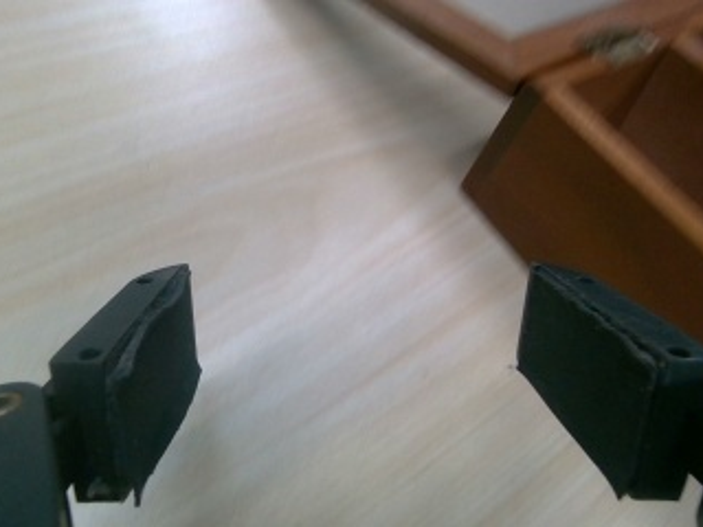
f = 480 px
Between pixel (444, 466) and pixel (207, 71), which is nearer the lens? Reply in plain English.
It looks like pixel (444, 466) is nearer.
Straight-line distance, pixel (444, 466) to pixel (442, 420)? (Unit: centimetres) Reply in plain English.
They're about 1.2 cm apart.
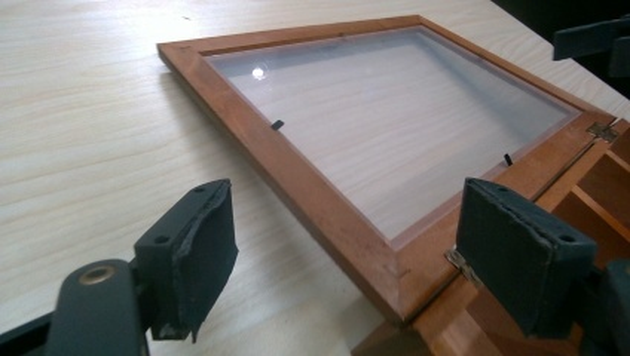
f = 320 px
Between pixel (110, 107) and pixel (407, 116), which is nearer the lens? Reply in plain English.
It looks like pixel (110, 107) is nearer.
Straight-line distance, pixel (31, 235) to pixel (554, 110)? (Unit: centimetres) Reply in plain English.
They're about 32.8 cm apart.
